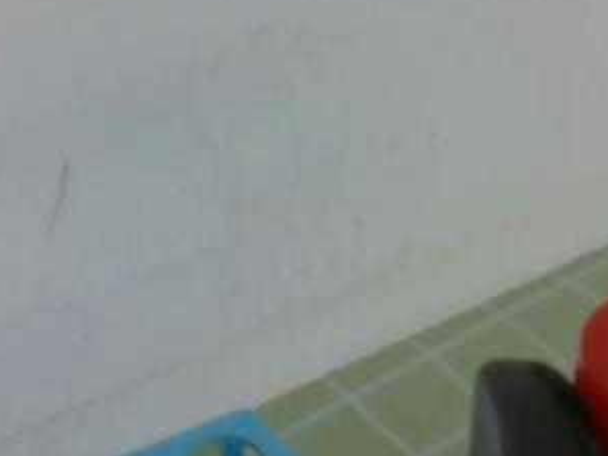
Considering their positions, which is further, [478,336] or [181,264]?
[478,336]

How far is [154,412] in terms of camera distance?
48.8cm

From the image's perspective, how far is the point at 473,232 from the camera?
0.57 meters

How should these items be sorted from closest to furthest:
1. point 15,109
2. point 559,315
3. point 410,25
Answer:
1. point 15,109
2. point 410,25
3. point 559,315

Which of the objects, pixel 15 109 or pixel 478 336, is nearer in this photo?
pixel 15 109

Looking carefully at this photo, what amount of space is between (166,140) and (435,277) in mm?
179

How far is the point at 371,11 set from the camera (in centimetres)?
46.9

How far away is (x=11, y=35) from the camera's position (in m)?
0.38

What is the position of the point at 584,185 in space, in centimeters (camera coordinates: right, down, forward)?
(13.4, -2.1, 60.7)

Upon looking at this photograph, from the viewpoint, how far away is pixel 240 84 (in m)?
0.45

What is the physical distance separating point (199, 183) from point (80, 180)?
0.05 metres

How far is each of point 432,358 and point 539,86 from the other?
13.0 centimetres

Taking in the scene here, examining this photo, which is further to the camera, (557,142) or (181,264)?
(557,142)

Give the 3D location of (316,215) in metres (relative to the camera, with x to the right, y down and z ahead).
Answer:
(0.005, -0.005, 0.502)

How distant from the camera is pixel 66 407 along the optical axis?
1.505ft

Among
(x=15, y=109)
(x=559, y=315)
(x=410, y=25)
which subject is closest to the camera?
(x=15, y=109)

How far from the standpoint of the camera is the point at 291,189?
486 mm

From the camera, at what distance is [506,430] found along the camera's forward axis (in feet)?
0.33

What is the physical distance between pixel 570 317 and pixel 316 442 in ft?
0.51

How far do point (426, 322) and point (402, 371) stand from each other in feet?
0.11

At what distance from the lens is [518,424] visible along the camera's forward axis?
0.10 m

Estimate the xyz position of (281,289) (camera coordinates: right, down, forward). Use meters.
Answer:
(-0.009, 0.025, 0.508)

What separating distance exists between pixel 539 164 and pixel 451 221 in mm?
54
